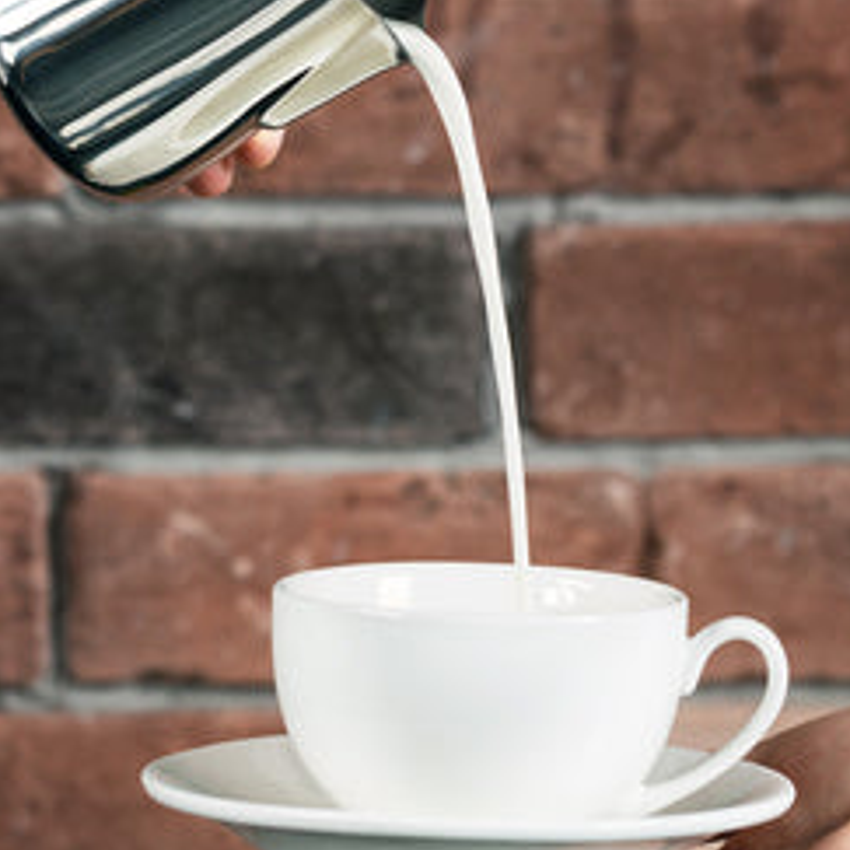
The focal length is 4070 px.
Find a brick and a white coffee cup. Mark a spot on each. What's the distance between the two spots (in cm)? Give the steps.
Brick: at (47, 330), depth ≈ 125.2 cm
White coffee cup: at (498, 687), depth ≈ 93.4 cm
Offset in the image plane ≈ 14.1 cm
Depth offset = 125.2 − 93.4 = 31.8 cm
Total distance = √(offset in the image plane² + depth offset²) = √(14.1² + 31.8²) = 34.8 cm
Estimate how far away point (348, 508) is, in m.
1.251
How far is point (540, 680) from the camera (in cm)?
93.5
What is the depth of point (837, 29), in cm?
124.9
